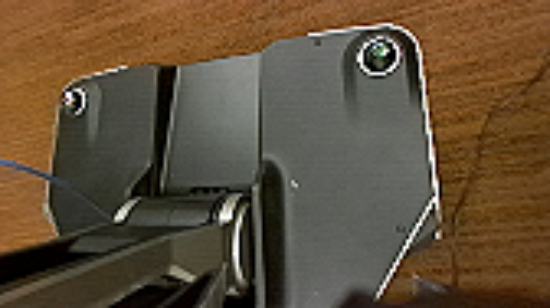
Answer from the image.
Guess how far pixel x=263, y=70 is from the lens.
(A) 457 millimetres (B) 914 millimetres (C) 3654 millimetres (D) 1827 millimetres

A

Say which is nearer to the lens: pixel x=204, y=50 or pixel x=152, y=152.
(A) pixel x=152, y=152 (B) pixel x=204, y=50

A

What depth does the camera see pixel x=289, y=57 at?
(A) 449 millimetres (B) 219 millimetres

A

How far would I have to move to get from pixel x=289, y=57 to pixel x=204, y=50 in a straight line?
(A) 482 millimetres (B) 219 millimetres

B

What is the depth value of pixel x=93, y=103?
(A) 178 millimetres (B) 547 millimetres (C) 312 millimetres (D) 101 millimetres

B

